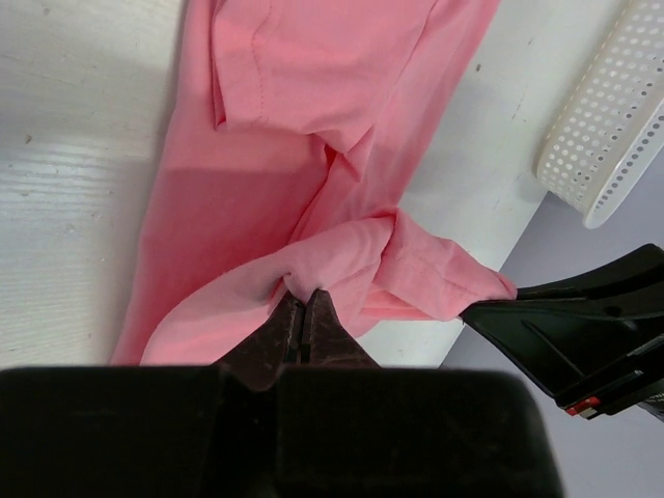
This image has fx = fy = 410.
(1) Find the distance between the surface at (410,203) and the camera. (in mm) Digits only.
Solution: 354
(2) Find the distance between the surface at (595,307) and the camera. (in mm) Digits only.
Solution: 231
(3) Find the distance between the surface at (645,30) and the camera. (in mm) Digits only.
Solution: 417
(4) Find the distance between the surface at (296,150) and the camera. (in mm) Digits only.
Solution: 218
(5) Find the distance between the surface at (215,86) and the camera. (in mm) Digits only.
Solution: 170
